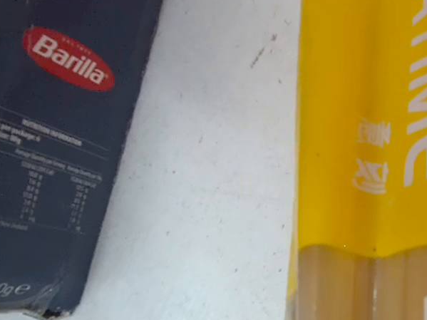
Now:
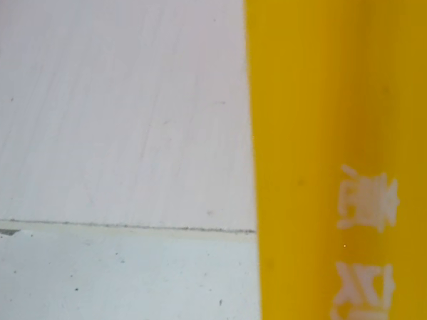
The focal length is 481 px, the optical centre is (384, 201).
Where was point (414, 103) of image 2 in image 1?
moved
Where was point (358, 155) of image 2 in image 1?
moved
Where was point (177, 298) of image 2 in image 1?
out of view
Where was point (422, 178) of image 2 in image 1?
moved
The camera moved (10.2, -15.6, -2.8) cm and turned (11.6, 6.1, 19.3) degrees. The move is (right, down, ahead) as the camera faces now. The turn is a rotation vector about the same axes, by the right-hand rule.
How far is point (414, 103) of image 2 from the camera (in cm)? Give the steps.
Match in image 1: it moved, so can't triangulate
Depth ≈ 8.2 cm
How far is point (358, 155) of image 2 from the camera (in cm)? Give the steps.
Match in image 1: it moved, so can't triangulate
Depth ≈ 8.2 cm
